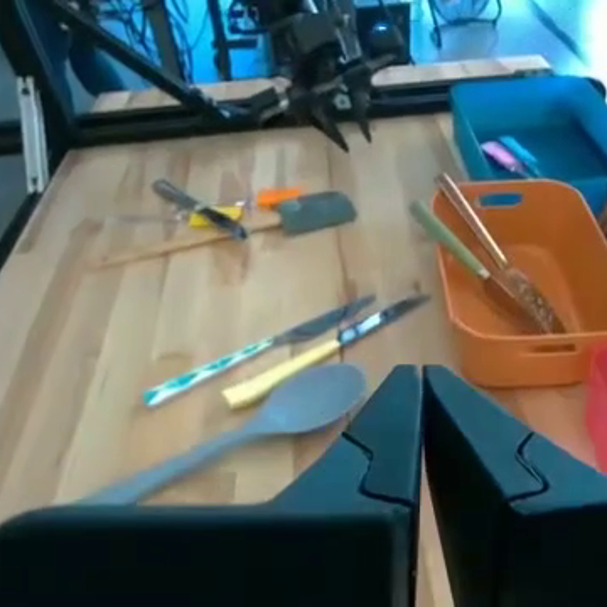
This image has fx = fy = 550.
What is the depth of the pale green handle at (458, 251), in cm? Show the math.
Real span ≈ 10.3 cm
Edges: (410, 204), (486, 279)
Apparent span = √((486 - 410)² + (279 - 204)²) = 107 px
Distance = focal length × real span / apparent span = 550 × 10.3 / 107 = 52.9 cm
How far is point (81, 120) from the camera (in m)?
0.807
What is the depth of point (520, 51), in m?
3.167
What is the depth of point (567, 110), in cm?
77.0
